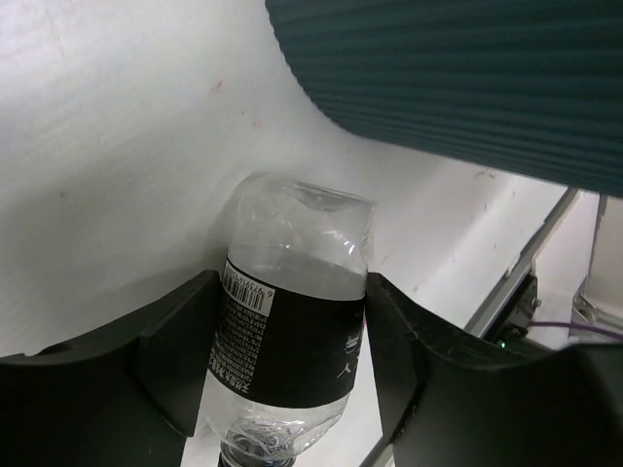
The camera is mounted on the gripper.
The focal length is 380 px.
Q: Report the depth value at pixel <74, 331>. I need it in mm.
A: 133 mm.
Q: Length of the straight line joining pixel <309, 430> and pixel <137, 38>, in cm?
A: 14.7 cm.
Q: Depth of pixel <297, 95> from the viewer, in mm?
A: 165 mm.
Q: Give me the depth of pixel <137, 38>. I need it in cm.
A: 11.9 cm.
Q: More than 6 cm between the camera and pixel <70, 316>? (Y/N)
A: Y.
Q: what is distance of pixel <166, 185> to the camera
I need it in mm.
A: 139 mm.
